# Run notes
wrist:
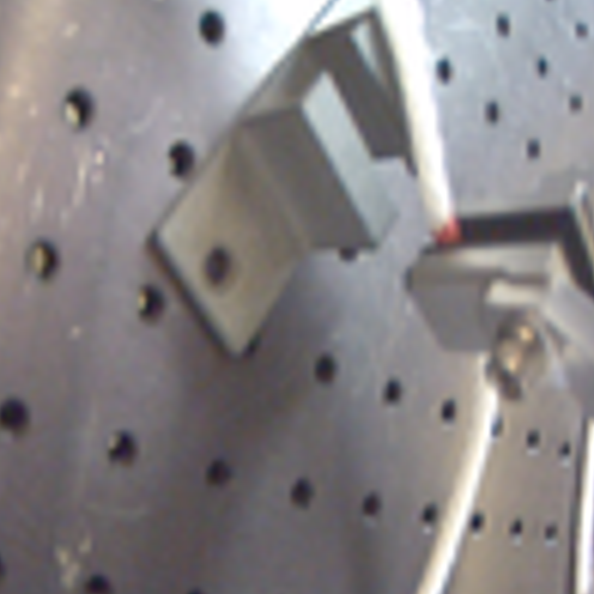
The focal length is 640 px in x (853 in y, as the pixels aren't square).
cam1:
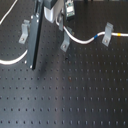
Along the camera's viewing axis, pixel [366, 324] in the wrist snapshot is 6.6 inches out.
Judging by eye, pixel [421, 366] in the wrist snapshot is 7.1 inches from the camera.
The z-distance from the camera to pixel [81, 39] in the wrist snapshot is 4.7 inches.
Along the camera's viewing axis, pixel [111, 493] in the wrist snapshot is 5.1 inches out.
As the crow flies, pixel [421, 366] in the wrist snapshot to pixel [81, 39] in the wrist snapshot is 4.4 inches.
